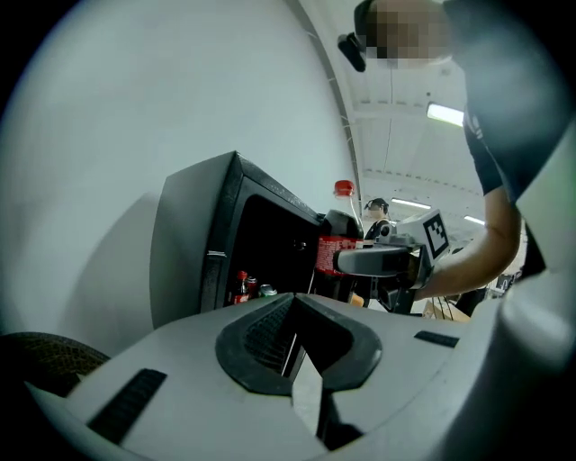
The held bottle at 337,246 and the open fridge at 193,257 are 17.2cm apart.
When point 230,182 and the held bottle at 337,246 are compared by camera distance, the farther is the held bottle at 337,246.
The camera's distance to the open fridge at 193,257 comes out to 13.4cm.
